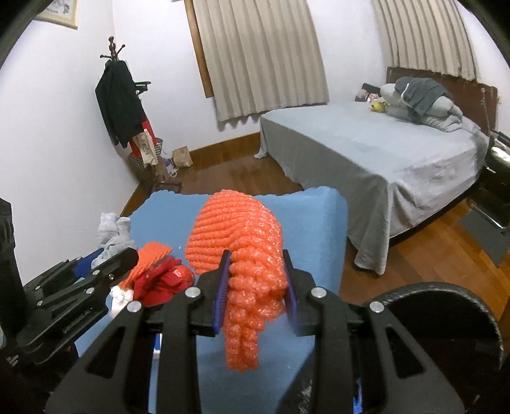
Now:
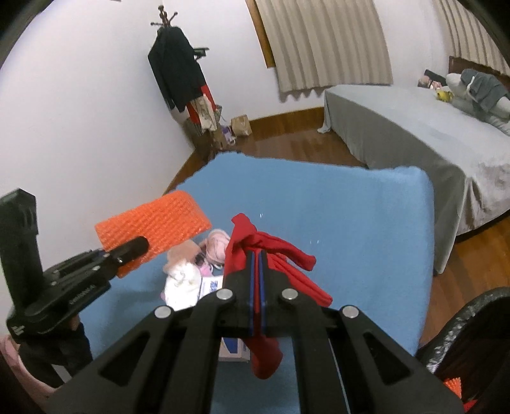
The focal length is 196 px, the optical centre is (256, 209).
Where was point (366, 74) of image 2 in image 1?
[302, 95]
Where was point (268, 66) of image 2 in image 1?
[207, 96]
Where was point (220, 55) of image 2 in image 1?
[162, 88]
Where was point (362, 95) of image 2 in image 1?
[294, 118]
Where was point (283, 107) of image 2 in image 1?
[221, 135]
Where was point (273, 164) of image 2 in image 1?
[195, 201]
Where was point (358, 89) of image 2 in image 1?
[291, 112]
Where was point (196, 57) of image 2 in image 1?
[138, 92]
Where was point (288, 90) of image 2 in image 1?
[226, 119]
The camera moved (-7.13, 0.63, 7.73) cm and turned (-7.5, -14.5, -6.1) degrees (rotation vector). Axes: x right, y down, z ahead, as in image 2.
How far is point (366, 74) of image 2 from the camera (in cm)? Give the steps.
Same point in image 1: (302, 95)
Lens distortion: too large to triangulate
Depth ~ 171.9 cm
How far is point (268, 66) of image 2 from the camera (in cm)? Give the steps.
Same point in image 1: (207, 96)
Lens distortion: too large to triangulate
Depth ~ 185.9 cm
